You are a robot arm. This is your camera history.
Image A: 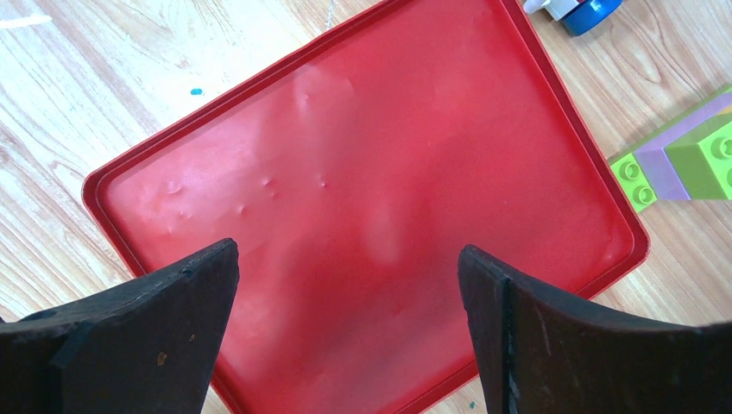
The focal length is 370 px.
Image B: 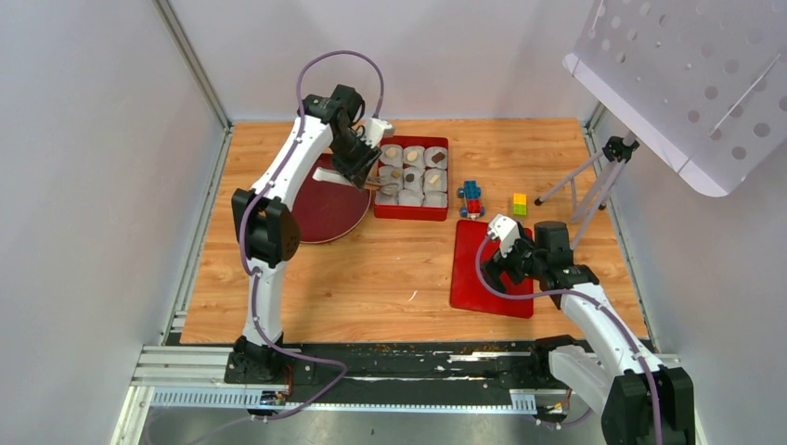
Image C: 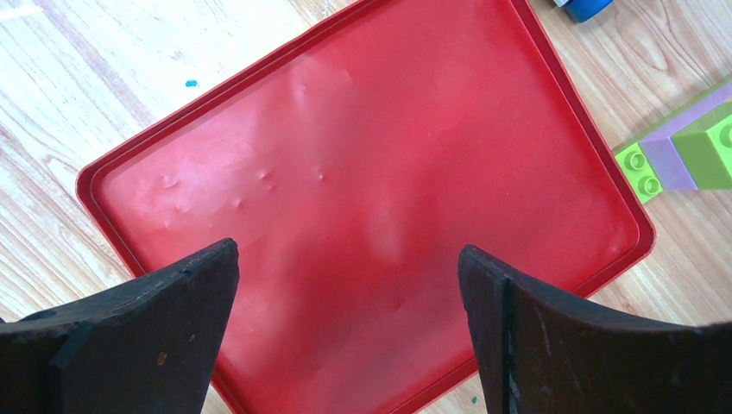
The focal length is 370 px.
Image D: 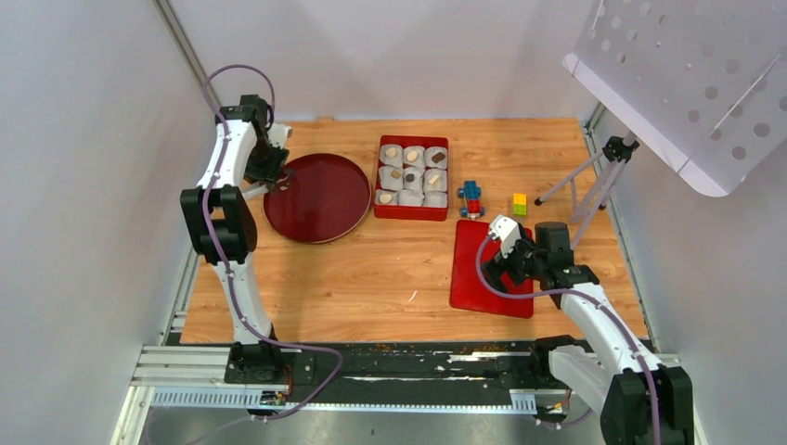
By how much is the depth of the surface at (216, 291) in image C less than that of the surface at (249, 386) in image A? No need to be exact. 8 cm
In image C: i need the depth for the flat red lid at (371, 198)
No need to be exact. 20 cm
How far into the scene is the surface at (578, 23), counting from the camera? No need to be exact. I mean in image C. 21 cm
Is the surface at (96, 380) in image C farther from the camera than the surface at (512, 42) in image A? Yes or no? no
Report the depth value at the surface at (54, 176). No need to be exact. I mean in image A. 19 cm
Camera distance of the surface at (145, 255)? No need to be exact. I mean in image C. 19 cm
